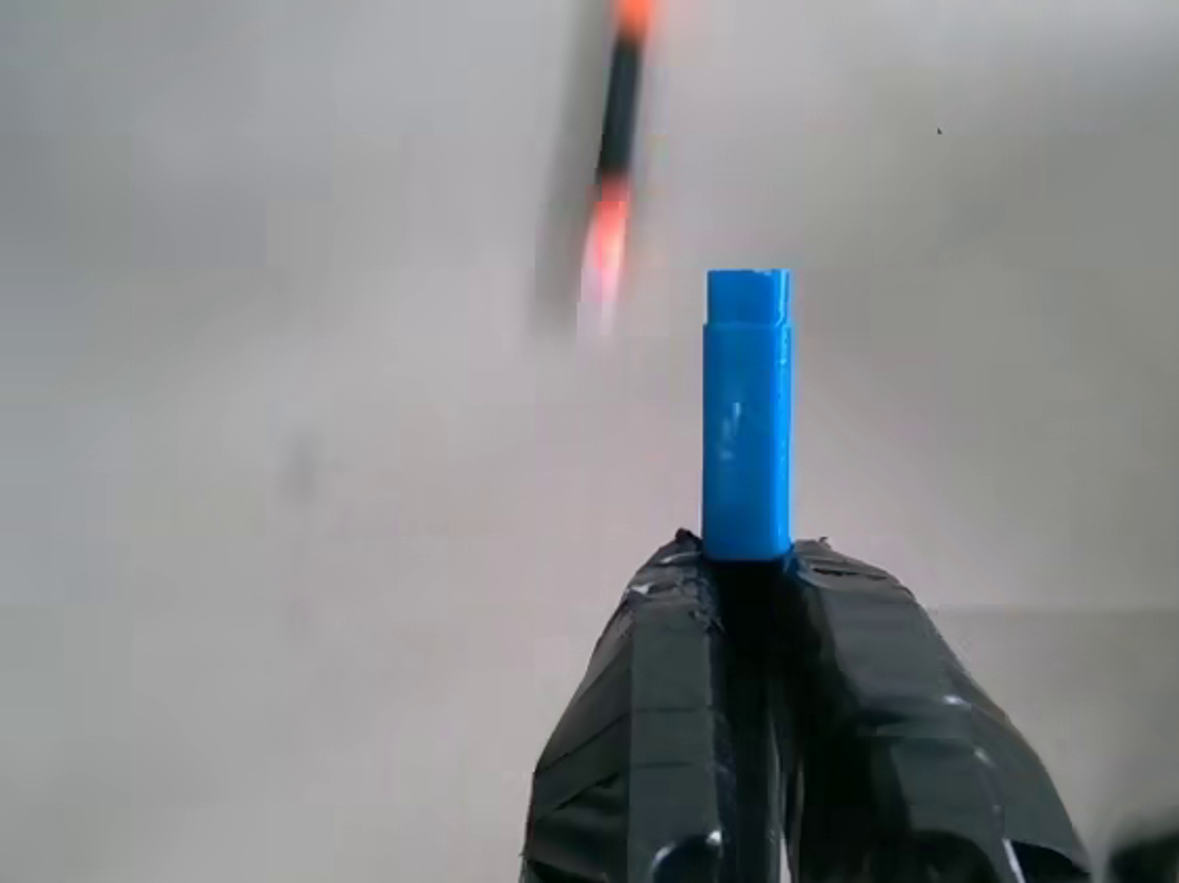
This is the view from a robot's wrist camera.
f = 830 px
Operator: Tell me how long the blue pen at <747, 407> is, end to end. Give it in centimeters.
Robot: close to 3.2 cm
